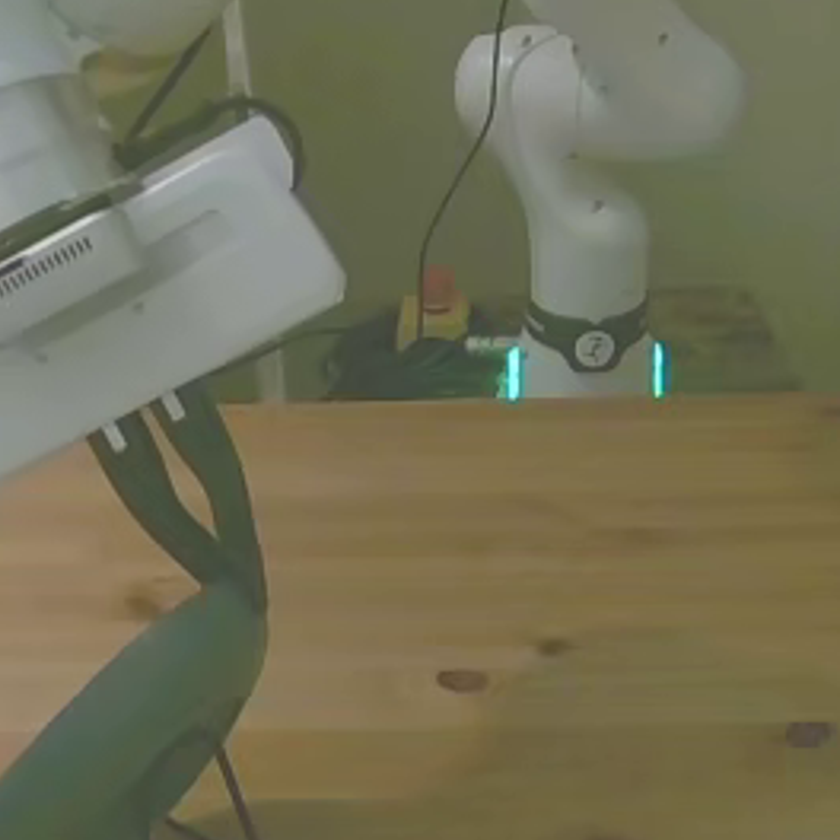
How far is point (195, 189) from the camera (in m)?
0.483
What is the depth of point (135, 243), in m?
0.490
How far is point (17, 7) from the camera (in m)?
0.475
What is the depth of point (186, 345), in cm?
49.4
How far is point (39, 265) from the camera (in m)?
0.477
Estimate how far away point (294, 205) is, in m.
0.484
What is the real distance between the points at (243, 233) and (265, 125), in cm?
4.5
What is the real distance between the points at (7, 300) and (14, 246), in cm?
2.6
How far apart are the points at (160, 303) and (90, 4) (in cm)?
12.4
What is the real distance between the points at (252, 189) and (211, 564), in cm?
15.3
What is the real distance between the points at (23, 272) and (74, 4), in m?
0.114
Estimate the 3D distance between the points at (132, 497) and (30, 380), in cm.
6.2
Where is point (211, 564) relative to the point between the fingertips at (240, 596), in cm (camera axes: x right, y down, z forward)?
-1.0, -1.4, -1.2
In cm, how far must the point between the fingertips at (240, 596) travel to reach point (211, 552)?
2.3
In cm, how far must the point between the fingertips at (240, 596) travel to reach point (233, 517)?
3.8
